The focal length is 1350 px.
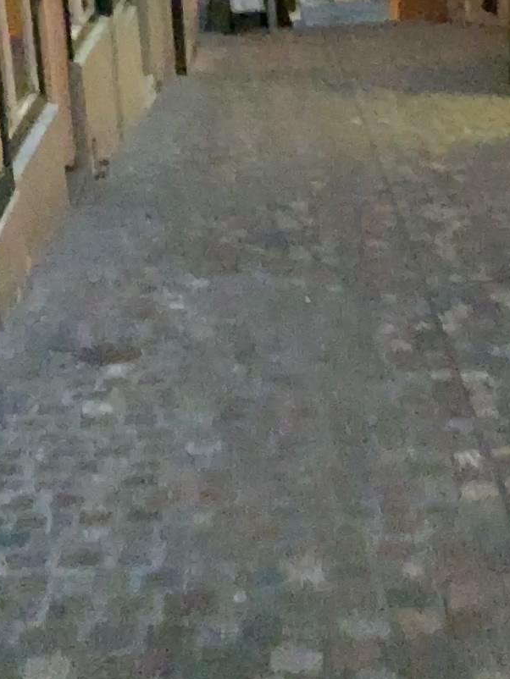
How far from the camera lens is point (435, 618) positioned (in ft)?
8.36

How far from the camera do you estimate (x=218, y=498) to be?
3120 millimetres

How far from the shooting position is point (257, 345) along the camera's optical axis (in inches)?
164

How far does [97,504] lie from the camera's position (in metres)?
3.12

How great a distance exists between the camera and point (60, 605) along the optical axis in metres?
2.69

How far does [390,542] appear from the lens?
2849 mm

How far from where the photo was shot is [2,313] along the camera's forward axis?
178 inches

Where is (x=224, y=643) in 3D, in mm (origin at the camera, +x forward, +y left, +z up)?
(2523, 48, -537)

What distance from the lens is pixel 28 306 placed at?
4534 mm

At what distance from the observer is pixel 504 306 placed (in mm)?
4385
